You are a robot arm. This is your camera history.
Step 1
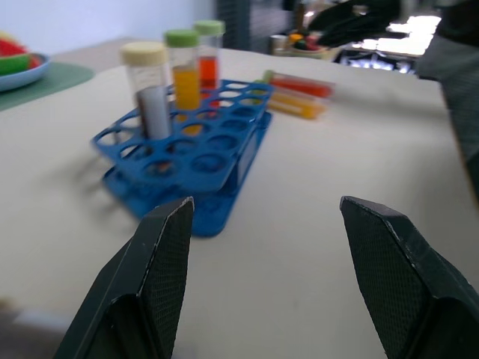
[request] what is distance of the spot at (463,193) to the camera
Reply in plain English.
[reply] From where the picture was taken, the spot at (463,193) is about 28.7 cm away.
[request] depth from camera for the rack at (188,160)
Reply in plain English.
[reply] Seen from the camera, the rack at (188,160) lies at a depth of 23.9 cm.
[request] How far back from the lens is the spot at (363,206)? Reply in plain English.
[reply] Along the camera's viewing axis, the spot at (363,206) is 8.6 cm out.
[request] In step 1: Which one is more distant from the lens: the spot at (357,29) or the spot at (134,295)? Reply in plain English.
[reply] Of the spot at (357,29) and the spot at (134,295), the more distant from the viewpoint is the spot at (357,29).
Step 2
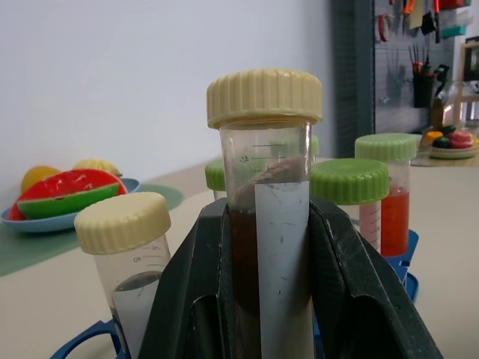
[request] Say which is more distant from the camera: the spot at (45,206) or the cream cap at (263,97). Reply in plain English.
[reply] Comparing how far the spot at (45,206) and the cream cap at (263,97) are from the camera, the farther is the spot at (45,206).
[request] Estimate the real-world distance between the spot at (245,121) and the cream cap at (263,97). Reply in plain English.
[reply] The Euclidean distance from the spot at (245,121) to the cream cap at (263,97) measures 0.8 cm.
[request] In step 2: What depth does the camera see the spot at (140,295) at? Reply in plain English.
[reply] The z-distance from the camera to the spot at (140,295) is 10.8 cm.
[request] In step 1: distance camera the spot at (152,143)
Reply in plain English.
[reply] Looking through the camera, the spot at (152,143) is about 26.0 cm away.
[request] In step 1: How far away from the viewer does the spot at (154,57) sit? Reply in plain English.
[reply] The scene depth at the spot at (154,57) is 22.9 cm.
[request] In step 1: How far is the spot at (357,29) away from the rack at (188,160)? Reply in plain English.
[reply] The actual distance between the spot at (357,29) and the rack at (188,160) is close to 32.4 cm.
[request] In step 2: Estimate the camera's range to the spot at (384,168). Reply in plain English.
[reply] Seen from the camera, the spot at (384,168) lies at a depth of 12.8 cm.
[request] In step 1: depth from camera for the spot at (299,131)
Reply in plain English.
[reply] The scene depth at the spot at (299,131) is 39.0 cm.
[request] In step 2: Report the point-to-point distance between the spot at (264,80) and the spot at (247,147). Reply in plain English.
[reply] Measured point to point, the spot at (264,80) and the spot at (247,147) are 1.8 cm apart.
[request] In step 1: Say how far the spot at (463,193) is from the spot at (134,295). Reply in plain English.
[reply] Taking depth into account, the spot at (463,193) and the spot at (134,295) are 33.2 cm apart.
